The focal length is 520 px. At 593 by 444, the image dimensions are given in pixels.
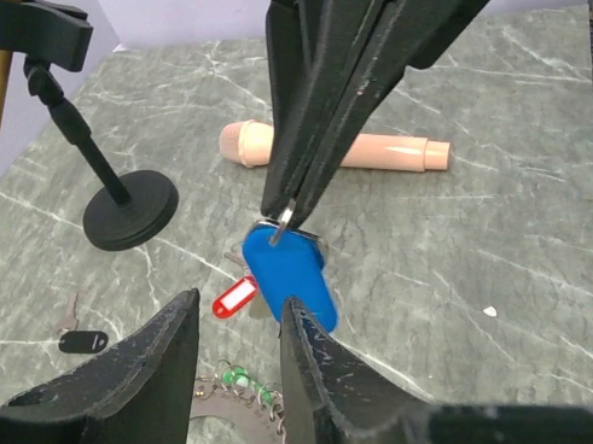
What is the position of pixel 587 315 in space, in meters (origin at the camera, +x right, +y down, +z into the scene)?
(0.203, 0.066, 0.374)

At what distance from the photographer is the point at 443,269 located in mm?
427

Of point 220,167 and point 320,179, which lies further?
point 220,167

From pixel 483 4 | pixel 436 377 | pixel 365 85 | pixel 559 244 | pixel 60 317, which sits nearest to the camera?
pixel 365 85

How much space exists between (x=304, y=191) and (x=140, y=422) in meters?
0.081

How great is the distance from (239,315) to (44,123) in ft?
1.681

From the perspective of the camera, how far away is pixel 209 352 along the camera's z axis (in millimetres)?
426

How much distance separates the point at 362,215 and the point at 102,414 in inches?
17.04

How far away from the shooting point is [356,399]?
0.077m

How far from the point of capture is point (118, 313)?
47.9 cm

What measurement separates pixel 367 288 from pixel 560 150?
22.0cm

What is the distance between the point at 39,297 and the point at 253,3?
0.522 meters

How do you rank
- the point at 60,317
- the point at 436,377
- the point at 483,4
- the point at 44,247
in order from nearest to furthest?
the point at 483,4, the point at 436,377, the point at 60,317, the point at 44,247

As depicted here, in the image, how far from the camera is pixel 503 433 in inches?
1.31

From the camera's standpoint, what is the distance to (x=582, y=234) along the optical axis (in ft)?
1.375

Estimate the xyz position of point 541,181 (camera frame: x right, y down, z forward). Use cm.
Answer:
(21.0, -3.4, 46.5)

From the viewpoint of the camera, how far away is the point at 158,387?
0.087 meters

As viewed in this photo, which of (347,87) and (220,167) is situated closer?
(347,87)

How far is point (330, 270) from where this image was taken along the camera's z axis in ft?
1.490

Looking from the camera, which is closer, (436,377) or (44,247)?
(436,377)

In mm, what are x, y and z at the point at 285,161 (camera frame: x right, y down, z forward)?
(-3, -16, 139)

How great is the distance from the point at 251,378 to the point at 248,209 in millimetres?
188

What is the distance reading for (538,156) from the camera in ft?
1.593
